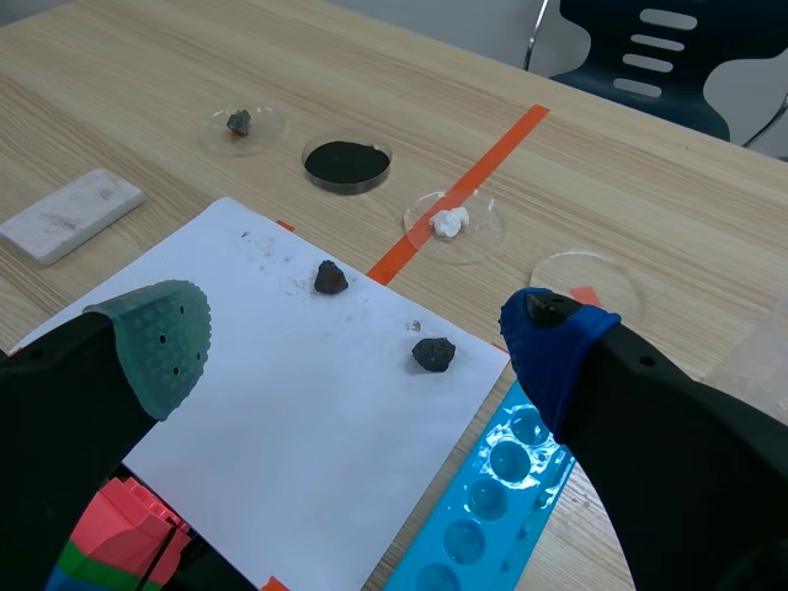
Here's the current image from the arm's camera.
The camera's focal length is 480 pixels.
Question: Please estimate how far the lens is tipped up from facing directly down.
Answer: 37°.

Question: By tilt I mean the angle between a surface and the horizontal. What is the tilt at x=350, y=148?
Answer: 2°.

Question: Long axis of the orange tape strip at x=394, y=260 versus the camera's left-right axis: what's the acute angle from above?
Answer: 54°.

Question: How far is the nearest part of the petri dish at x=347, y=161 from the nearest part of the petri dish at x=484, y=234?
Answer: 3.9 centimetres.

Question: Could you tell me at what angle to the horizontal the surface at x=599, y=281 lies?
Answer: 0°.

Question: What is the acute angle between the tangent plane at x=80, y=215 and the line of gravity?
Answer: 89°.

